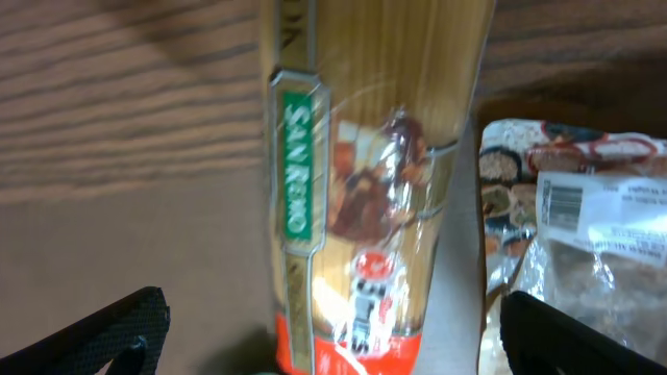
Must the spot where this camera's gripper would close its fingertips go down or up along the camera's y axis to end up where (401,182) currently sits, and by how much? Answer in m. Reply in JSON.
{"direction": "up", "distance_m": 0.036}

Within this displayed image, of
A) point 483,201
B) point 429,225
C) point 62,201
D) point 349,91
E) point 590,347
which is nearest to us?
point 590,347

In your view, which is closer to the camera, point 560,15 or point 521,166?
point 560,15

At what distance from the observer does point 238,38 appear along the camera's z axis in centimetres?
14.4

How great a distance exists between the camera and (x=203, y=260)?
0.670 feet

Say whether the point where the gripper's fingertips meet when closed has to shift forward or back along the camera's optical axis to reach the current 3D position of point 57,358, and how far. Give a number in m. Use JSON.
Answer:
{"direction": "back", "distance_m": 0.036}

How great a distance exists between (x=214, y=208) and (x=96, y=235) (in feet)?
0.264

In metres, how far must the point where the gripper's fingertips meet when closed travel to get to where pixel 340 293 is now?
0.068

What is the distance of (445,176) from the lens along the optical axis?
0.136m

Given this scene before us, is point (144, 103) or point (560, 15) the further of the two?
point (144, 103)

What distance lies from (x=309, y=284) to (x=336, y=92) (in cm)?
9.3

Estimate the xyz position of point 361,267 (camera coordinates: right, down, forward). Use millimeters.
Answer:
(11, 36, 152)

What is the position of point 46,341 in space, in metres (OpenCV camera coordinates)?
(-0.055, 0.029, 0.064)

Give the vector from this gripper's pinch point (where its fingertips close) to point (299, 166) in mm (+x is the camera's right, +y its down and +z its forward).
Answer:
(-13, -42, 39)

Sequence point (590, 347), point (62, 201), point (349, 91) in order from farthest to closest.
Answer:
point (62, 201)
point (349, 91)
point (590, 347)

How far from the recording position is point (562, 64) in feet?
0.460

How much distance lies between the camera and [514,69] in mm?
142

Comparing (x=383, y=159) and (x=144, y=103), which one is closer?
(x=383, y=159)

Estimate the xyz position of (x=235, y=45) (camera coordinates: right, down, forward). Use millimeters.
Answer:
(-44, -62, 146)

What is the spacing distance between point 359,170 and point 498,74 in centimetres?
7.5

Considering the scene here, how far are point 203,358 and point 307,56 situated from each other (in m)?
0.236

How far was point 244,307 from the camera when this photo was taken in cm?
22.1

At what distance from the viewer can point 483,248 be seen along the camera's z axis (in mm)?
186

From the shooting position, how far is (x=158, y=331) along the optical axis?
92 millimetres

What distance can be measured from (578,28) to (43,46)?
0.754 ft

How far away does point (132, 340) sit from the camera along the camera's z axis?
0.080 metres

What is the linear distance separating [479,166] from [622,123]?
6.3 centimetres
